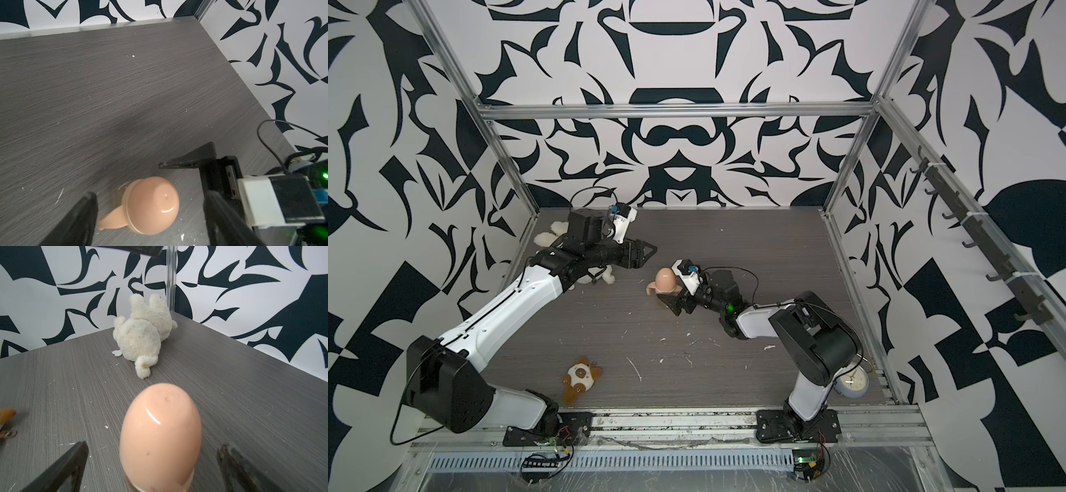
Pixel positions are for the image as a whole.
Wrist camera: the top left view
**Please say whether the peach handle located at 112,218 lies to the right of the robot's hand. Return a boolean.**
False

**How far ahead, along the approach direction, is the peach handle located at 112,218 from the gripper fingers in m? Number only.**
0.069

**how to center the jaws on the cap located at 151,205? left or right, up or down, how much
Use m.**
0.004 right, then 0.089 down

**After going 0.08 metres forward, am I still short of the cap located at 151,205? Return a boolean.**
False

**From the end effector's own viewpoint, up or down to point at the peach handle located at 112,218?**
down

